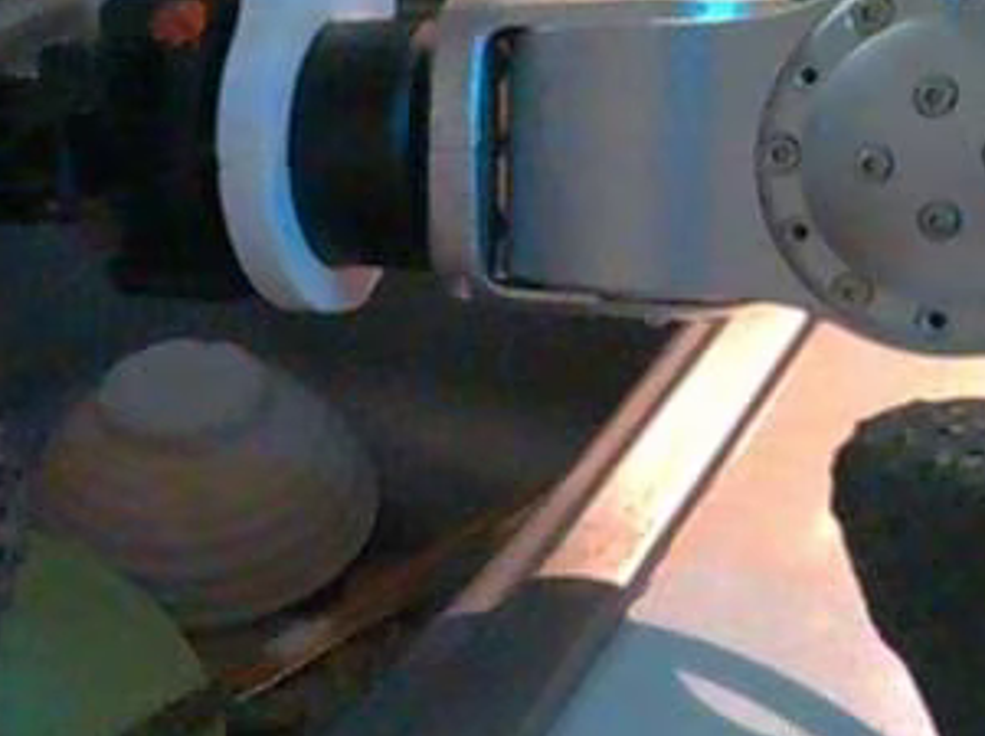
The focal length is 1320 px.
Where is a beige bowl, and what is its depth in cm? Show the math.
Pixel: (207, 482)
Edge pixels: (90, 387), (342, 574)
Size in pixels = √((342 - 90)² + (574 - 387)²) = 314 px
Real size ≈ 13.5 cm
Depth = focal length · real size / size in pixels = 1320 · 13.5 / 314 = 56.8 cm
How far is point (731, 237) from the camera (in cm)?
20.8
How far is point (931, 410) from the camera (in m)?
0.097
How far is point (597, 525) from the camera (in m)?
0.280
